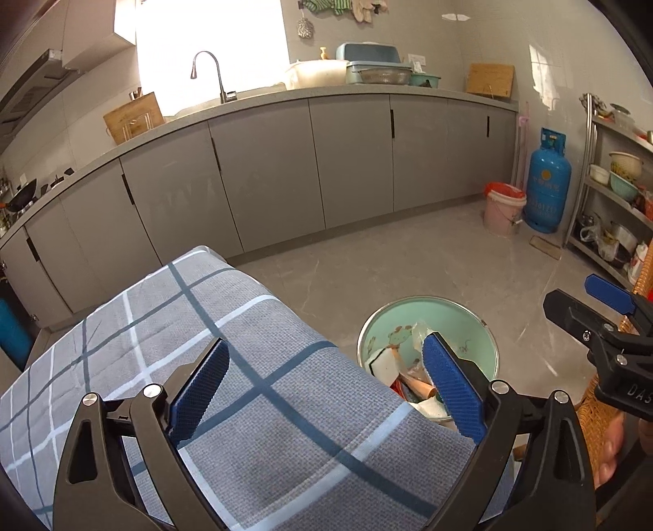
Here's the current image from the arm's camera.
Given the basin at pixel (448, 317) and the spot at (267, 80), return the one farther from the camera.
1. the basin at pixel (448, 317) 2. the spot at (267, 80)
2
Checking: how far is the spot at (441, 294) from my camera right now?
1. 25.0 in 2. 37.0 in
2
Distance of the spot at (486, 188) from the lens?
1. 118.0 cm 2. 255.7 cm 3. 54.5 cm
1
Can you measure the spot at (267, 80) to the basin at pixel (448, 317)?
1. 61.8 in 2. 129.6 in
1
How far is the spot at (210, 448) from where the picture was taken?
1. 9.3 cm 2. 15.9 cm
2
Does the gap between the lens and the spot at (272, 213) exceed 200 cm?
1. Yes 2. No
2
